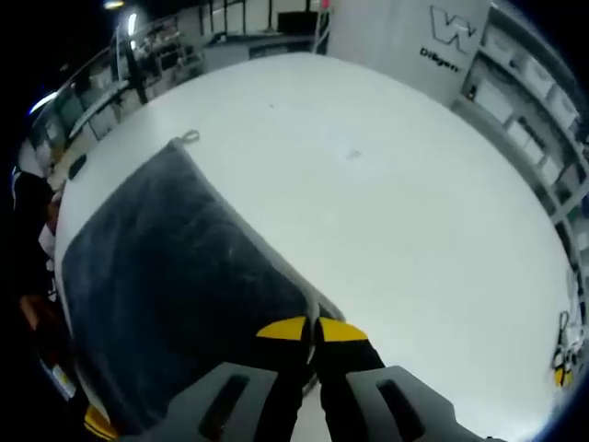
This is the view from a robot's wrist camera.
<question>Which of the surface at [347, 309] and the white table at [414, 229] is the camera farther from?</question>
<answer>the white table at [414, 229]</answer>
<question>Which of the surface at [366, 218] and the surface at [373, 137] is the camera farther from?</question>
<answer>the surface at [373, 137]</answer>
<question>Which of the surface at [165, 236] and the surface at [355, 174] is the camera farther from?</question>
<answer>the surface at [355, 174]</answer>
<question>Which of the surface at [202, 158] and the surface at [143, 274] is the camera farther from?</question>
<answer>the surface at [202, 158]</answer>
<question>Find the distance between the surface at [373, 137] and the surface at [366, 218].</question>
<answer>16.6 cm</answer>
